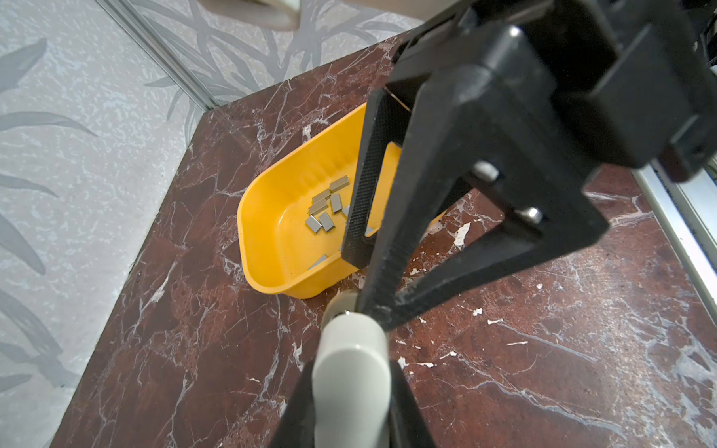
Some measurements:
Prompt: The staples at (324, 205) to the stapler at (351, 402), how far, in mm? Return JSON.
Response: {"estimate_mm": 297}

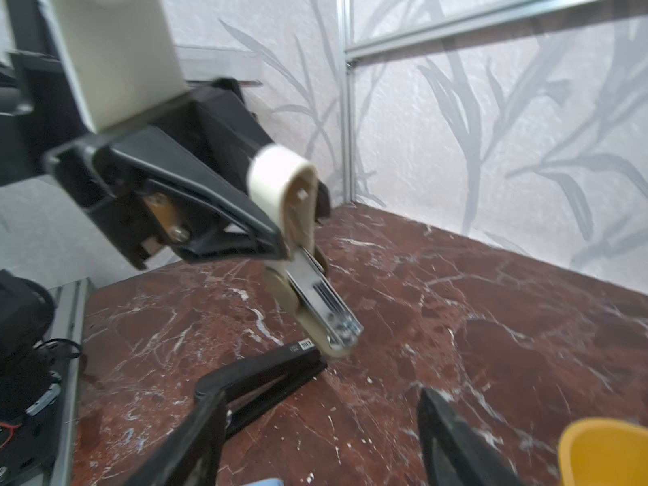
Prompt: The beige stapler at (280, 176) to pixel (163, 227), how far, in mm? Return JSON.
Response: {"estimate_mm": 78}

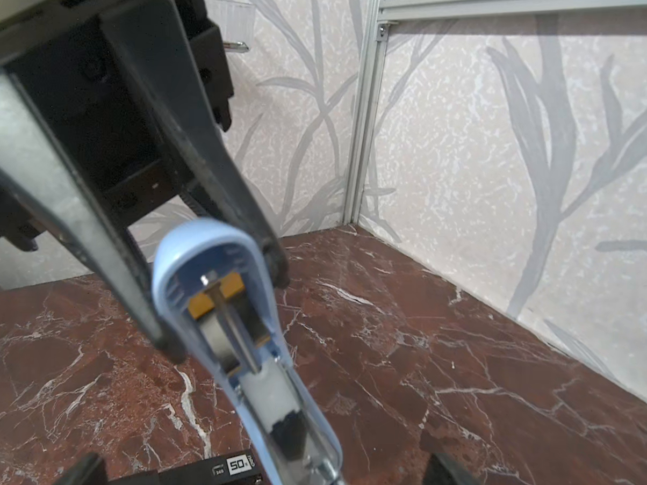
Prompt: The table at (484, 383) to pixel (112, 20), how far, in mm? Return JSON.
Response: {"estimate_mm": 495}

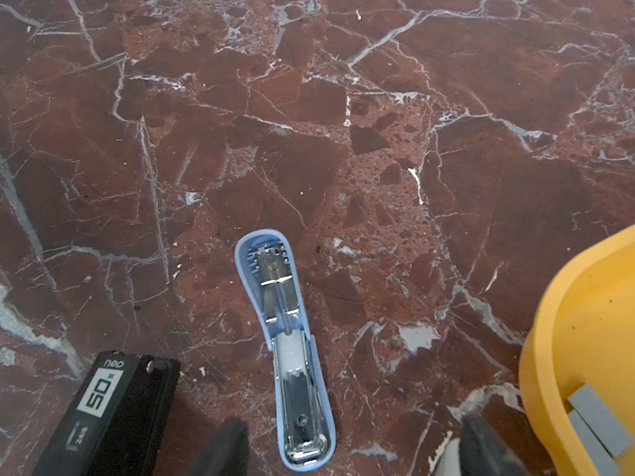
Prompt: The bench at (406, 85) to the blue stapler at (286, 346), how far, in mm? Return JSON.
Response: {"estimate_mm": 196}

